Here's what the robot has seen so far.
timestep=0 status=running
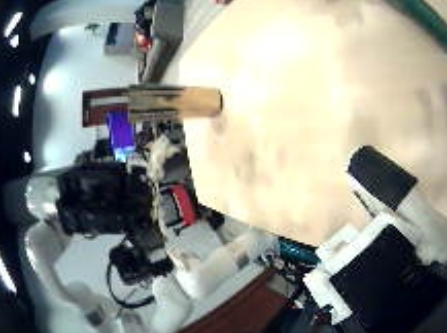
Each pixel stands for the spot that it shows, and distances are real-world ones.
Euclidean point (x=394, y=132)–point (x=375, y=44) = 6.1 inches
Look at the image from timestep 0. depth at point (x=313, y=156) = 10.9 inches
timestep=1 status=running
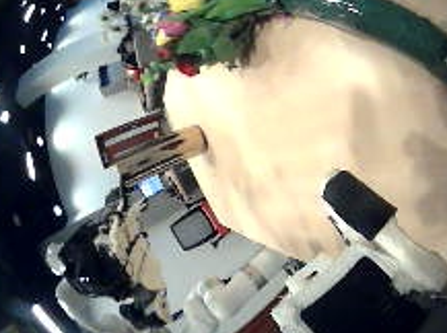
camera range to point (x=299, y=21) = 5.0 inches
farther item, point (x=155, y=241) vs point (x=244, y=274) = point (x=155, y=241)
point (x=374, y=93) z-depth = 3.9 inches
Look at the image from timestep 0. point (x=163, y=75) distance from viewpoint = 124.4 inches
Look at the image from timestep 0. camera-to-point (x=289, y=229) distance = 14.7 inches
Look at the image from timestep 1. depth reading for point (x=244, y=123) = 12.3 inches
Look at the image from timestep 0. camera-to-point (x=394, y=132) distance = 5.6 inches
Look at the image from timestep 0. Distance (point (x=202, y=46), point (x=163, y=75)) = 130.6 inches
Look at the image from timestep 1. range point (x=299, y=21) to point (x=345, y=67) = 3.3 inches
